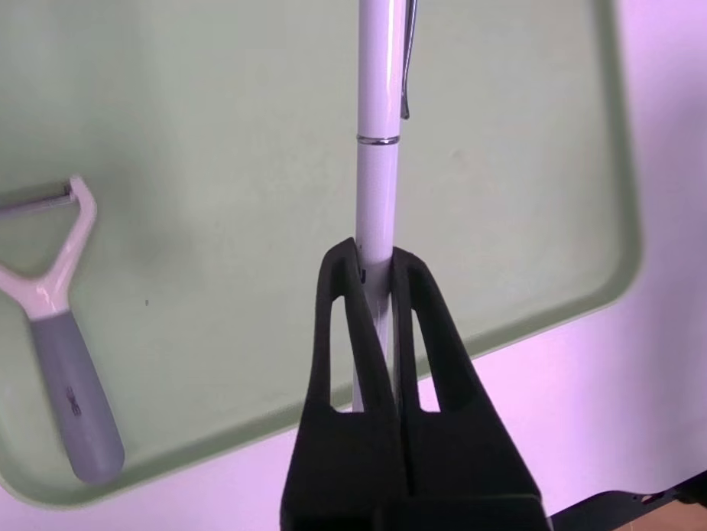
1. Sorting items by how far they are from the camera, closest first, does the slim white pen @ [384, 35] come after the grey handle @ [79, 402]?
no
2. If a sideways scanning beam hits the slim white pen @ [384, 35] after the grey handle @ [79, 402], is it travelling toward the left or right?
right
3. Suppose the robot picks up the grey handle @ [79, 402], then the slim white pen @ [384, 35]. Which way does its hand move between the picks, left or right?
right
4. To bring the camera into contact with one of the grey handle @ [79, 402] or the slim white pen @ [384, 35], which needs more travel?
the grey handle
